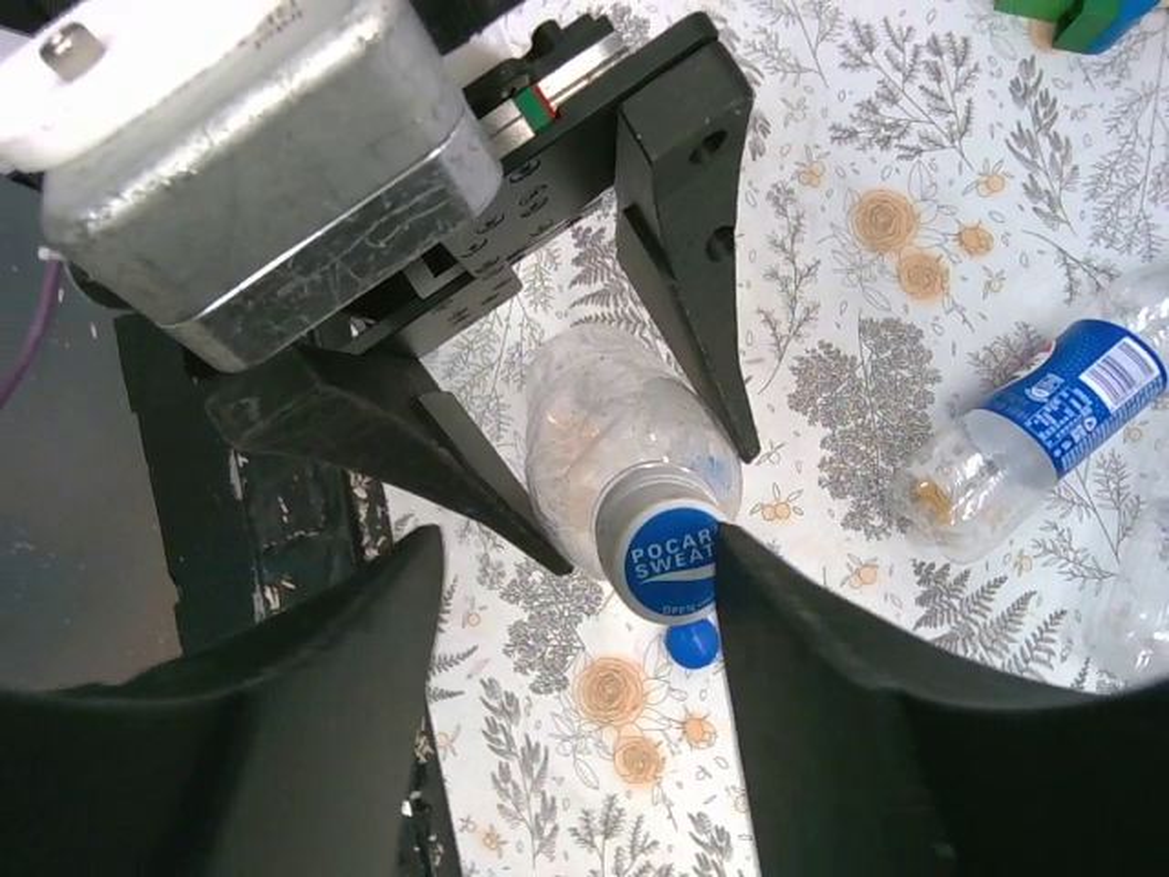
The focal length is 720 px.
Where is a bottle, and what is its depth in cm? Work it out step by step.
Position in the image: (972, 485)
Endpoints: (1018, 375), (1090, 453)
Span in pixels = sqrt((1090 - 1018)**2 + (453 - 375)**2) = 106 px
Real span ~ 5.2 cm
Depth = focal length * real span / span in pixels = 720 * 5.2 / 106 = 35.3 cm
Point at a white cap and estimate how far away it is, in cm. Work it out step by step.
Position in the image: (660, 516)
Endpoints: (646, 619), (667, 467)
Span in pixels = sqrt((667 - 646)**2 + (619 - 467)**2) = 153 px
Real span ~ 3.5 cm
Depth = focal length * real span / span in pixels = 720 * 3.5 / 153 = 16.5 cm
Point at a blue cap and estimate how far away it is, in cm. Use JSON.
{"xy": [691, 644], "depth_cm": 40.8}
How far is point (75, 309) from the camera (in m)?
0.46
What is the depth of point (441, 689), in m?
0.43
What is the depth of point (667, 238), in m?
0.15
